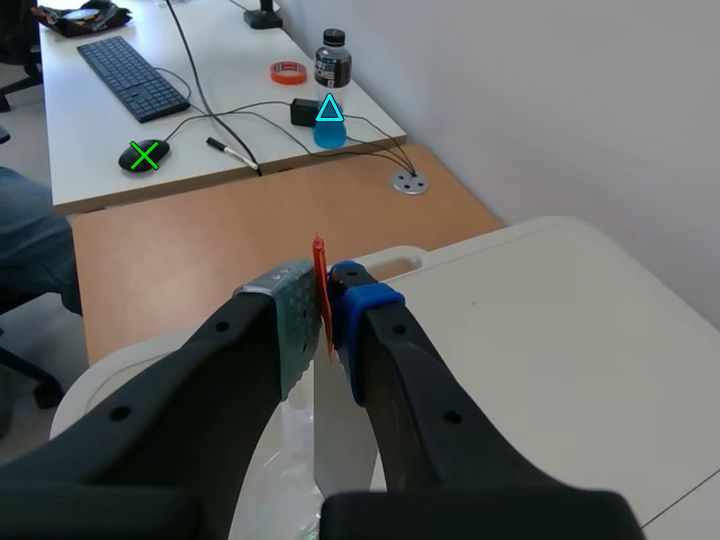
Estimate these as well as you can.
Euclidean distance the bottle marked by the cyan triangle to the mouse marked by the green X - 0.362 metres
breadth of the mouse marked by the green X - 0.054 metres
